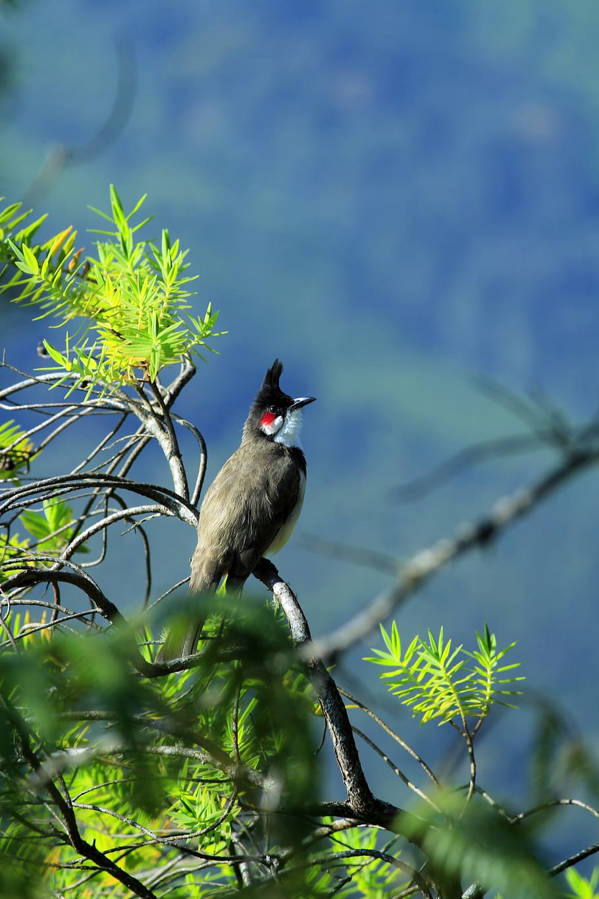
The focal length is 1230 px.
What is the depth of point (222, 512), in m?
0.741
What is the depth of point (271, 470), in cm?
77.7
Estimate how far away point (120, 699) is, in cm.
36.9
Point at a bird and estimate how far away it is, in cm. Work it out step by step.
Position in the image: (249, 502)
Opposite edges: (184, 655), (281, 364)
Size in the image = sqrt((281 - 184)**2 + (655 - 364)**2) = 307 px
Actual size ~ 19.0 cm
Distance = focal length * actual size / size in the image = 1230 * 19.0 / 307 = 76.1 cm
